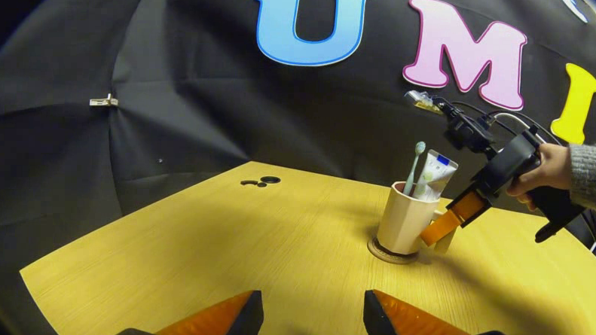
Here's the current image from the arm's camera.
> Going by depth from the camera, is the round coaster seen at (x=388, y=256) the nearer one relative to the white toothpaste tube seen at (x=436, y=174)? Answer yes or no.
no
> How far away does the beige cup seen at (x=402, y=224) sit from the point where this was shot? Answer in a sentence.
The beige cup seen at (x=402, y=224) sits about 31.6 centimetres away.
> I'm trying to figure out if the spot at (x=183, y=270) or the yellow wooden table seen at (x=242, y=251) is closer to the camera. Which? Answer in a sentence.
It looks like the spot at (x=183, y=270) is nearer.
> The spot at (x=252, y=172) — depth? Tell me briefly.
Depth: 70.1 centimetres.
> In terms of distance to the camera, which is greater: the spot at (x=435, y=178) or the spot at (x=226, y=290)? Answer in a sentence.
The spot at (x=435, y=178) is further away.
